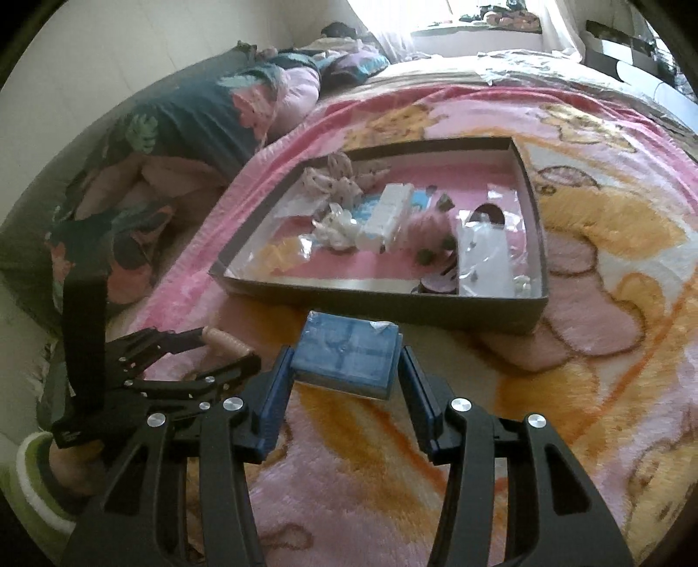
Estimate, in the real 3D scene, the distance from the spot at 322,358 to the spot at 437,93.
616 millimeters
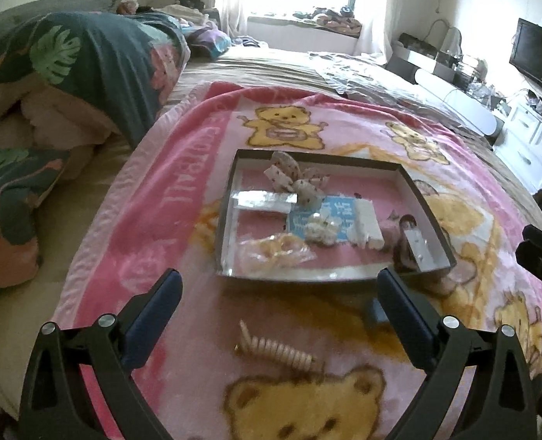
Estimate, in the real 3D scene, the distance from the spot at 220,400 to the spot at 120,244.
224 millimeters
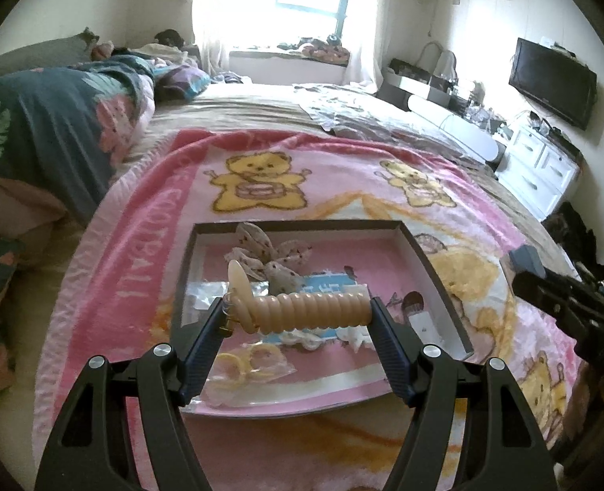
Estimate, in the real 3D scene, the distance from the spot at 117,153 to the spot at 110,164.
25 millimeters
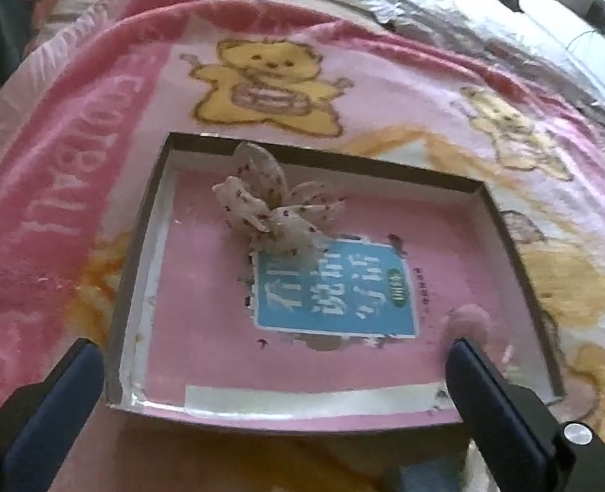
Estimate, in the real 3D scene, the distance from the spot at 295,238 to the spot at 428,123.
301 millimeters
